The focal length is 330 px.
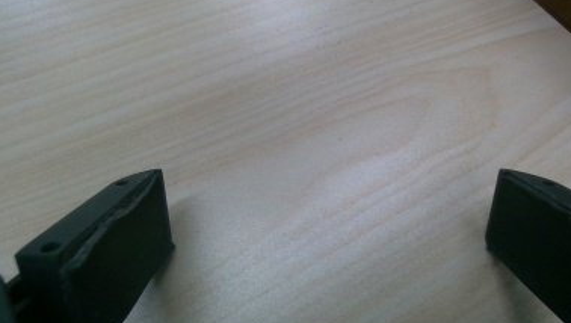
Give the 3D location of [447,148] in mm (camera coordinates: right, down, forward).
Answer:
(55, -4, 109)

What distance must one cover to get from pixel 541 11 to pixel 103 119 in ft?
0.606

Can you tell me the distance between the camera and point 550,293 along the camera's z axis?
2.60 inches

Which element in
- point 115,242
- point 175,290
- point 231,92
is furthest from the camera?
point 231,92

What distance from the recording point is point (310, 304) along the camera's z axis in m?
0.088

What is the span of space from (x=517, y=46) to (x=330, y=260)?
0.117 metres

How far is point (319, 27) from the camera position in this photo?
5.34 inches

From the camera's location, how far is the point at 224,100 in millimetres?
119

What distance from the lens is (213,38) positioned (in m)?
0.134

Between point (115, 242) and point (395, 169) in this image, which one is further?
point (395, 169)

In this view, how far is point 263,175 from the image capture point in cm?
10.5

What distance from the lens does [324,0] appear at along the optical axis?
0.470 feet

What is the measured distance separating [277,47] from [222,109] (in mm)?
36

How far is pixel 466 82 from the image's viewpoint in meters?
0.122

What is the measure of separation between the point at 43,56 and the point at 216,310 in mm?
120

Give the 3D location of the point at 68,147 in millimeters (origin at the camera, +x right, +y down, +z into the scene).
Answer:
(-73, -5, 111)

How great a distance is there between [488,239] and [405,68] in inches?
2.67

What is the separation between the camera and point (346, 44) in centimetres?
13.1

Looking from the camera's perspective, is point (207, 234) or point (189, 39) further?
point (189, 39)

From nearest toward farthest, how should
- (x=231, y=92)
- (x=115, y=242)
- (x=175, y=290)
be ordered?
(x=115, y=242) < (x=175, y=290) < (x=231, y=92)

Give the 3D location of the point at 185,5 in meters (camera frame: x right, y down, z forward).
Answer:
(-0.044, -0.069, 0.143)

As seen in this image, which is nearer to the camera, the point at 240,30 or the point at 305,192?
the point at 305,192

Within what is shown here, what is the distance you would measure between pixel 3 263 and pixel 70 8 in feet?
0.356
